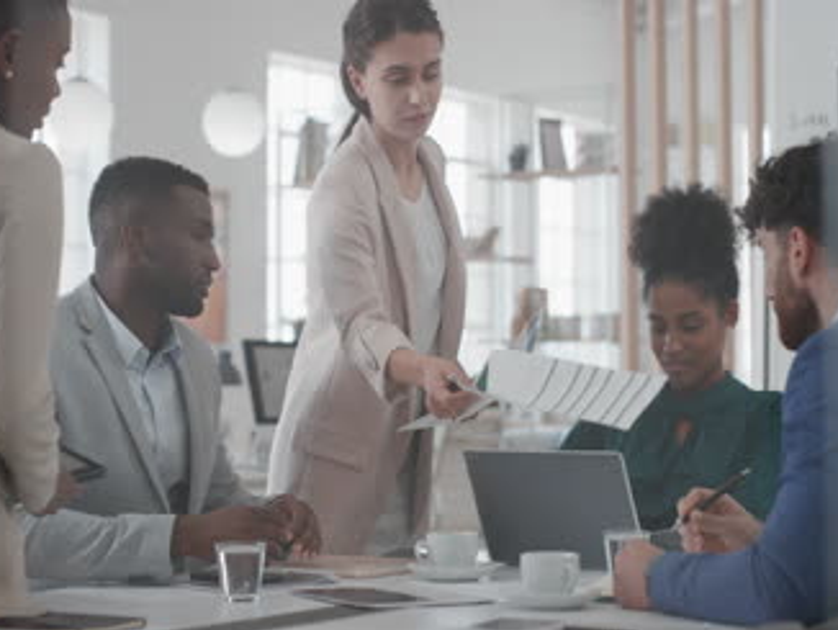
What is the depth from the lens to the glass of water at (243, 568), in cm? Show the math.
Edges: (240, 542), (240, 602)
Real size across the view ≈ 8.1 cm
Size in the image = 602 − 542 = 60 px
Focal length ≈ 2640 px
Distance from the camera = focal length × real size ÷ size in the image = 2640 × 8.1 ÷ 60 = 356.4 cm
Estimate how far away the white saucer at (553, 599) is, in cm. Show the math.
Edges: (501, 598), (595, 599)
Real size across the view ≈ 12.4 cm
Size in the image = √((595 − 501)² + (599 − 598)²) = 94 px
Distance from the camera = focal length × real size ÷ size in the image = 2640 × 12.4 ÷ 94 = 348.3 cm
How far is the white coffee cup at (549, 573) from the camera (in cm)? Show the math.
Edges: (519, 573), (580, 573)
Real size across the view ≈ 8.1 cm
Size in the image = 580 − 519 = 61 px
Distance from the camera = focal length × real size ÷ size in the image = 2640 × 8.1 ÷ 61 = 350.6 cm
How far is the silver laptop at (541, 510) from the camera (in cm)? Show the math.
Edges: (476, 512), (637, 512)
Real size across the view ≈ 23.7 cm
Size in the image = 637 − 476 = 161 px
Distance from the camera = focal length × real size ÷ size in the image = 2640 × 23.7 ÷ 161 = 388.6 cm
